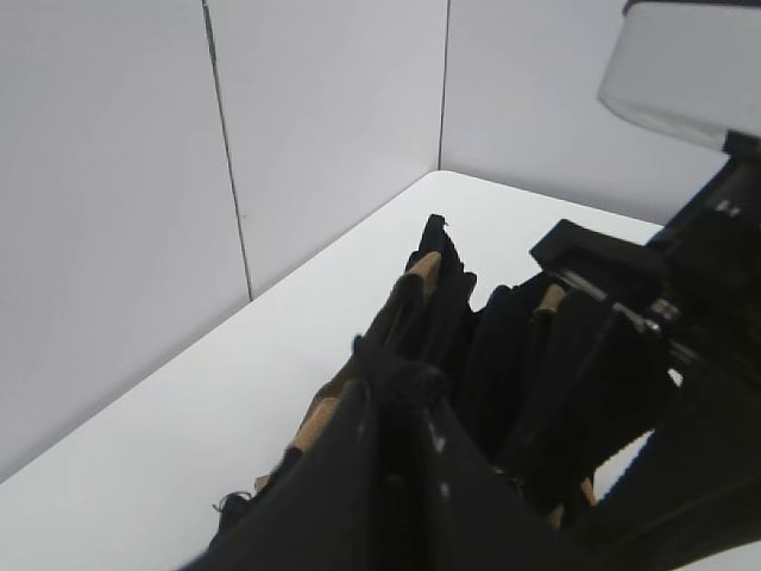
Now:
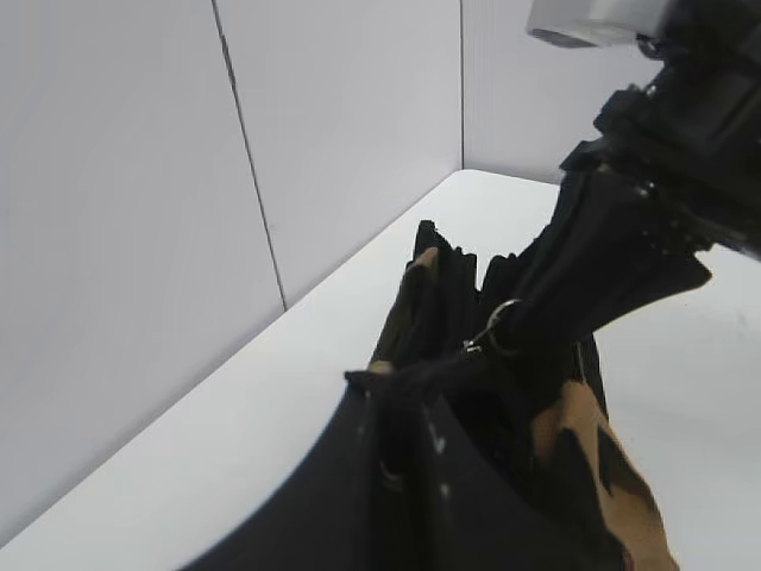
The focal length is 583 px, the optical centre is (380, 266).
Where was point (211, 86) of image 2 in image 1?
[189, 58]
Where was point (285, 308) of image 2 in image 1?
[252, 297]
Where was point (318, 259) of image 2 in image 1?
[289, 251]
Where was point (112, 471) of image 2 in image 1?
[55, 462]
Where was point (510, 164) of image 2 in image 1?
[488, 169]
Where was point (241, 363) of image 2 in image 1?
[202, 354]
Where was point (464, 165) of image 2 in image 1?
[441, 166]
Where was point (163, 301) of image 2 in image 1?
[122, 283]
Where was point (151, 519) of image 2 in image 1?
[95, 515]
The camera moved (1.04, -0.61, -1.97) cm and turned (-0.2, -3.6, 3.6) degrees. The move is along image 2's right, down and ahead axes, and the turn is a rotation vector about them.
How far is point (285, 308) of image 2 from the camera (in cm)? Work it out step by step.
In image 1: (252, 297)
Lens distortion: small
Without the rotation = (252, 297) rotated by (0.2, 3.6, -3.6) degrees = (292, 301)
Disparity in x = 292 - 285 = 7 px, too small to triangulate
Depth ≈ 66.3 cm
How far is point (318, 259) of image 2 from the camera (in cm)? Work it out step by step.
In image 1: (289, 251)
Lens distortion: small
Without the rotation = (289, 251) rotated by (0.2, 3.6, -3.6) degrees = (325, 254)
Disparity in x = 325 - 318 = 7 px, too small to triangulate
Depth ≈ 68.9 cm
